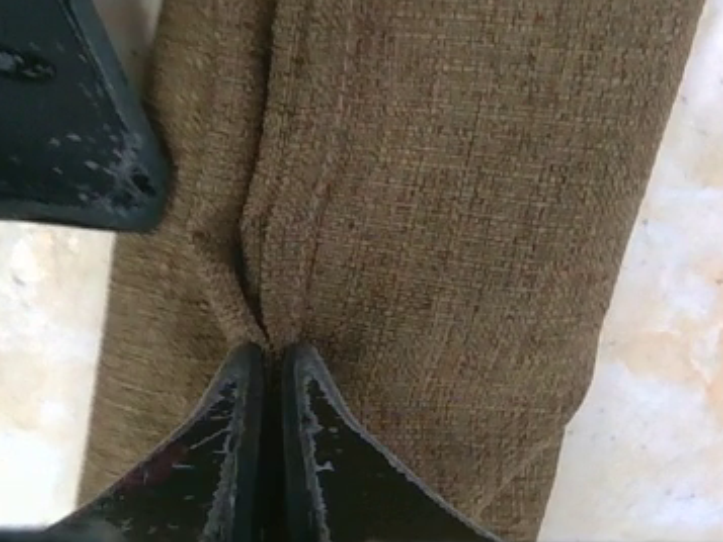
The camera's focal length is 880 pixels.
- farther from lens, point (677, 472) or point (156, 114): Point (677, 472).
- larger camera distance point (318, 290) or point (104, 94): Point (318, 290).
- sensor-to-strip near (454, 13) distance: 0.147 m.
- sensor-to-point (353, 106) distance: 0.151 m.
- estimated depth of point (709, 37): 0.162 m.
